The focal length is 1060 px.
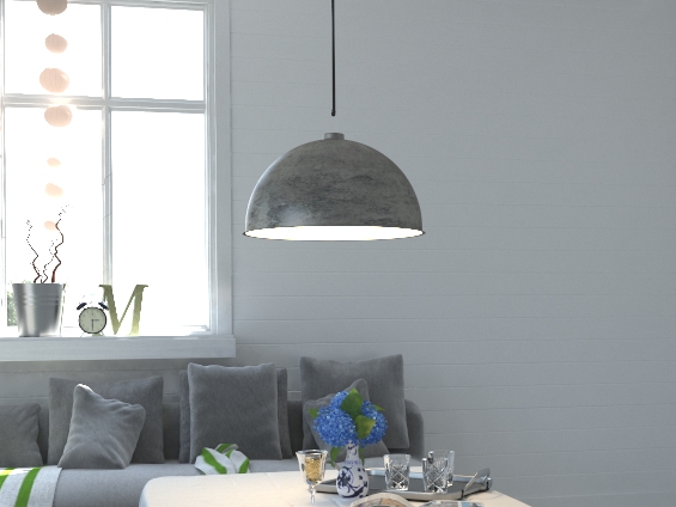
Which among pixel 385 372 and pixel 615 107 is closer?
pixel 385 372

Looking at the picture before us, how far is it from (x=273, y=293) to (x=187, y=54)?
62.0 inches

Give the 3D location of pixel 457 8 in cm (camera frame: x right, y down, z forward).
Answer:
(78, -159, 695)

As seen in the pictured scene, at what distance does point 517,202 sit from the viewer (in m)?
6.94

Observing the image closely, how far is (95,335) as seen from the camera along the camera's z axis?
630 centimetres

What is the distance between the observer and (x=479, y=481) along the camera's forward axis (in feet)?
12.2

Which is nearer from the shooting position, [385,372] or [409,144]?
[385,372]

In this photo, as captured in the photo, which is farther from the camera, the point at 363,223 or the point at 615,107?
the point at 615,107

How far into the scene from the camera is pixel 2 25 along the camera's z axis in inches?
257

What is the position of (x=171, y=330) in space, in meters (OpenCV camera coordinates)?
(-1.02, 0.48, 6.55)

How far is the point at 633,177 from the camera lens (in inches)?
279

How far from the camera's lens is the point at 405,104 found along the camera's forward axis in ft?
22.5

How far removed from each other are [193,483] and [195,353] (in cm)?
244

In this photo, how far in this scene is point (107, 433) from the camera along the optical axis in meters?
5.65

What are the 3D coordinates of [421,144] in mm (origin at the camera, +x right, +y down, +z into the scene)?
(541, -703, 6857)

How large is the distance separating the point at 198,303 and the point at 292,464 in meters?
1.39

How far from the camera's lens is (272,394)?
599 cm

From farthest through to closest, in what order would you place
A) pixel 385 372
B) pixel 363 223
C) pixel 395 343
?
pixel 395 343 > pixel 385 372 > pixel 363 223

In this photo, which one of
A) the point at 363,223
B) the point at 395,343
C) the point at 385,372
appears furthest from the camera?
the point at 395,343

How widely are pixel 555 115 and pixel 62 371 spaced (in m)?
3.54

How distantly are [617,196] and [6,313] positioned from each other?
3.97 metres

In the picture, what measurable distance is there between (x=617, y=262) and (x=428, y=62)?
1.83 m

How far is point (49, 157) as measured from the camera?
639 centimetres
